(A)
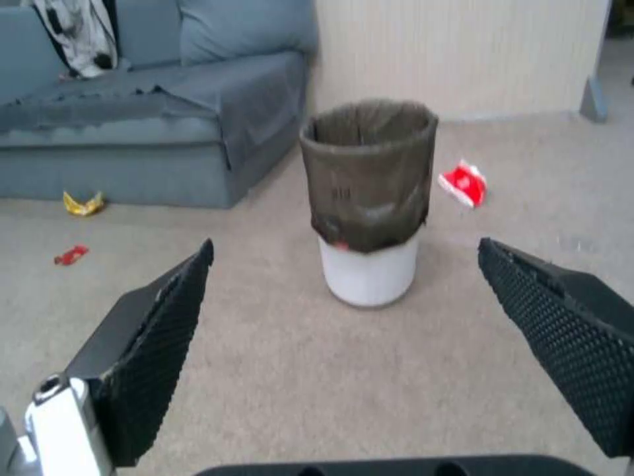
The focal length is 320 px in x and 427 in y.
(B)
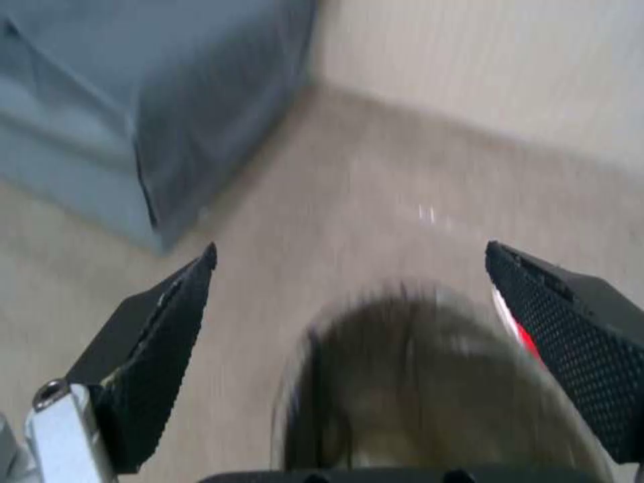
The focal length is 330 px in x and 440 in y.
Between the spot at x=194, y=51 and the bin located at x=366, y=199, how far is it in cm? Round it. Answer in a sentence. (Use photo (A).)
The spot at x=194, y=51 lies at a distance from the bin located at x=366, y=199 of about 133 cm.
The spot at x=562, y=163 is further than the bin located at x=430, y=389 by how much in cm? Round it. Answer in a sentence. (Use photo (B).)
Relative to the bin located at x=430, y=389, the spot at x=562, y=163 is further back by 70 cm.
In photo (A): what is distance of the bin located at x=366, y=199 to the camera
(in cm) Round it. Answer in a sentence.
The distance between the lens and the bin located at x=366, y=199 is 58 cm.
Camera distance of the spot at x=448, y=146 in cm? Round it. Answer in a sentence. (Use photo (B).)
The spot at x=448, y=146 has a depth from the camera of 105 cm.
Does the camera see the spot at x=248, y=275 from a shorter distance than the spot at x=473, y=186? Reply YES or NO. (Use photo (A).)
YES.
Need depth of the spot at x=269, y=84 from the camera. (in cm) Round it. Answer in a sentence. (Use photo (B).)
The camera sees the spot at x=269, y=84 at a depth of 82 cm.
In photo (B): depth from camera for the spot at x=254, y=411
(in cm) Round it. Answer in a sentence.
Measured from the camera, the spot at x=254, y=411 is 53 cm away.
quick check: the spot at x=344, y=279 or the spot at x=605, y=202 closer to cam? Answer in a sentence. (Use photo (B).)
In the comparison between the spot at x=344, y=279 and the spot at x=605, y=202, the closer to the camera is the spot at x=344, y=279.
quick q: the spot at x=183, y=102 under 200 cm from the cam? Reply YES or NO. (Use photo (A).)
YES.
